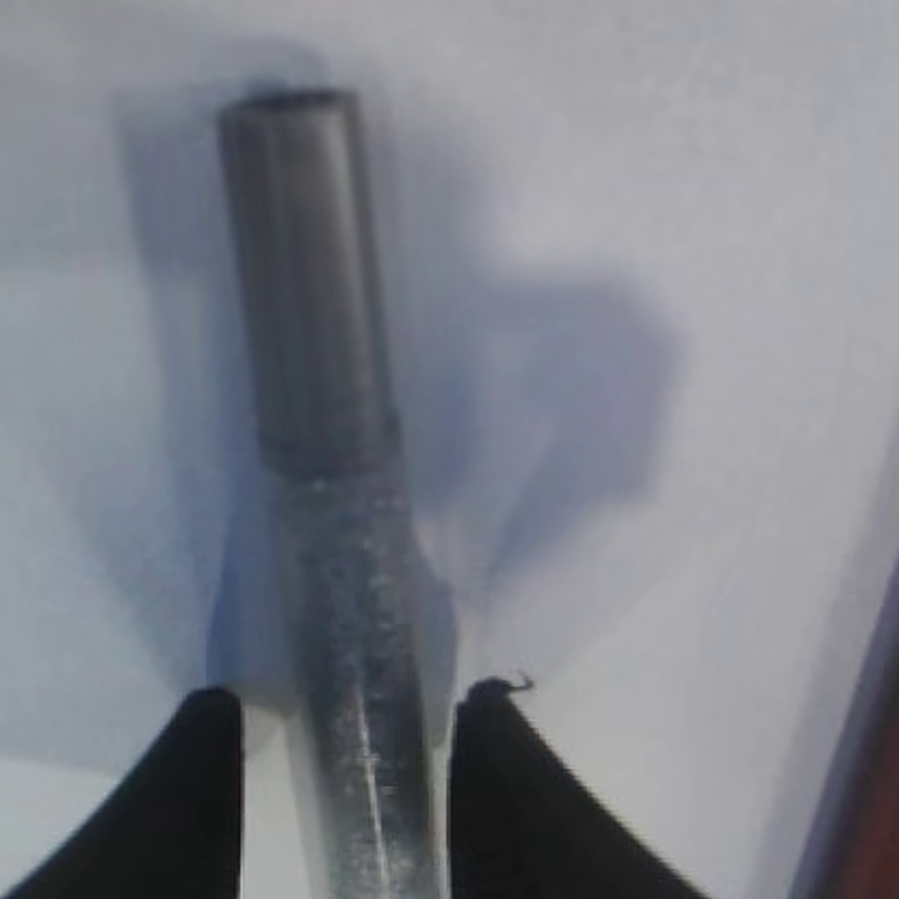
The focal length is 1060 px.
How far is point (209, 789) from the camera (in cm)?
9.5
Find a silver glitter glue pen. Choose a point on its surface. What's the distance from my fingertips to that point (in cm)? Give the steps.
Where the fingertips would meet: at (348, 765), depth ≈ 12.0 cm
Silver glitter glue pen: at (339, 631), depth ≈ 11.4 cm
Ahead = object depth - fingertip depth = 11.4 - 12.0 = -0.6 cm
Right of the fingertips ≈ -0.1 cm
Down from the fingertips ≈ -1.6 cm
Straight-line distance = √(ahead² + right² + down²) = √((-0.6)² + (-0.1)² + (-1.6)²) = 1.7 cm
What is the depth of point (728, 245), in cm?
10.9
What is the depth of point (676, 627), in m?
0.130
